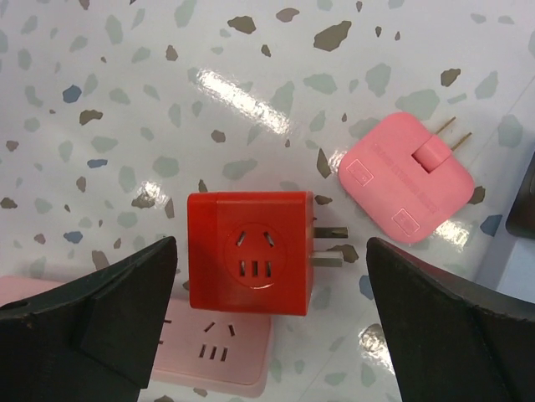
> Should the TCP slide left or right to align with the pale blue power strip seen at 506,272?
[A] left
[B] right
B
